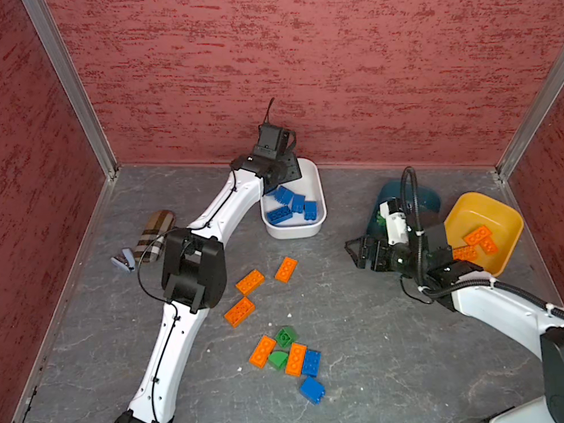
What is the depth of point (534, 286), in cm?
100.7
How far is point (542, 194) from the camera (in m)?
1.100
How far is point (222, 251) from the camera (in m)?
0.664
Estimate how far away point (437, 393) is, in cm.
84.1
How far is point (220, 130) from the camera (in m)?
1.174
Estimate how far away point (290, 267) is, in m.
1.018
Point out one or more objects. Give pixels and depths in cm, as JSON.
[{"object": "plaid brown cylinder", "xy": [163, 222], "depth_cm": 106.9}, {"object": "green lego", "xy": [278, 359], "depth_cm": 85.5}, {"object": "green lego", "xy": [286, 336], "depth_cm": 88.7}]
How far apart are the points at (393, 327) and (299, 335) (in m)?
0.214
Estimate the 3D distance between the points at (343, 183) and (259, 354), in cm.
54.7
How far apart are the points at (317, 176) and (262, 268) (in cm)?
29.9
